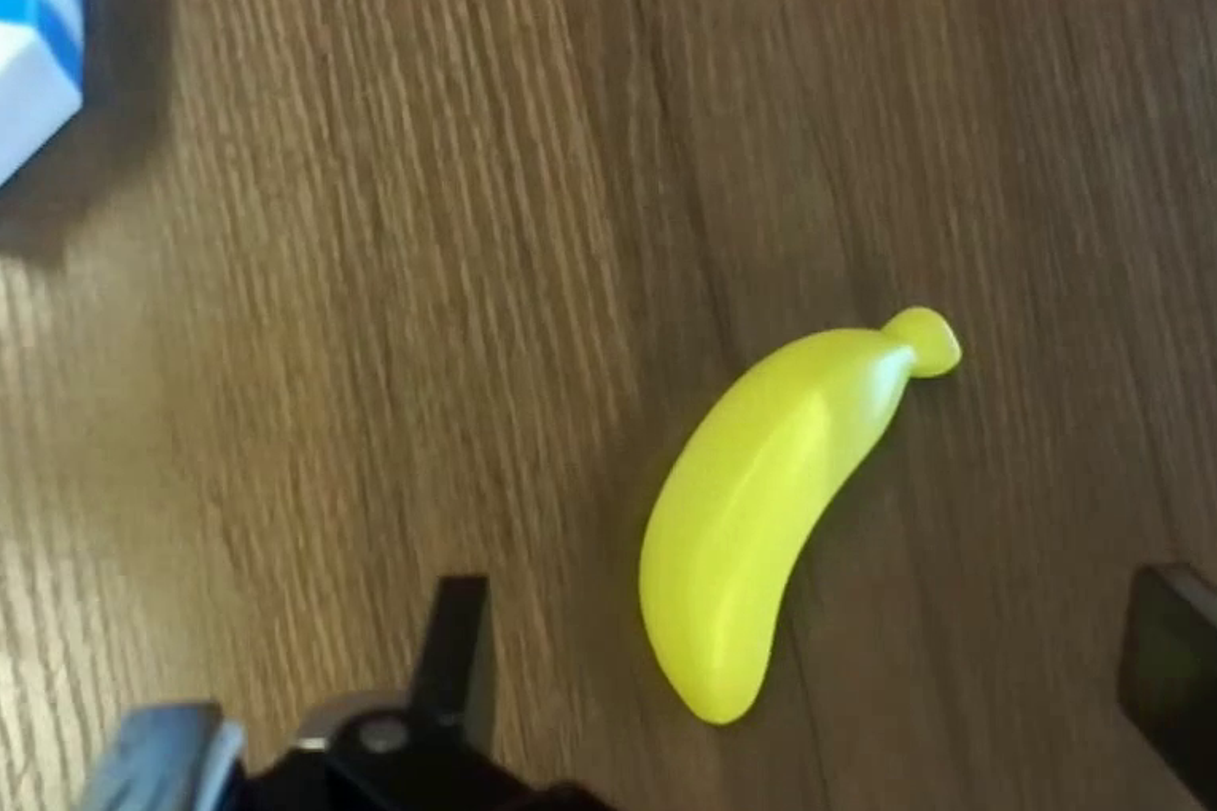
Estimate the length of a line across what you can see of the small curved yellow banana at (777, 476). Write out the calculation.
True size ≈ 9.2 cm
Opposite edges: (660, 672), (866, 329)
Apparent size = sqrt((866 - 660)^2 + (672 - 329)^2) = 400 px
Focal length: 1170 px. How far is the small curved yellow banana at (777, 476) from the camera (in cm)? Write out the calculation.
Distance = focal length * true size / apparent size = 1170 * 9.2 / 400 = 26.9 cm
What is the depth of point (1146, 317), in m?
0.314
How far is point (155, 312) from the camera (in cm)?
23.7
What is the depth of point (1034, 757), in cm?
30.7
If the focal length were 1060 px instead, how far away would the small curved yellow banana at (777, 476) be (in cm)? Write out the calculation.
Distance = focal length * true size / apparent size = 1060 * 9.2 / 400 = 24.4 cm
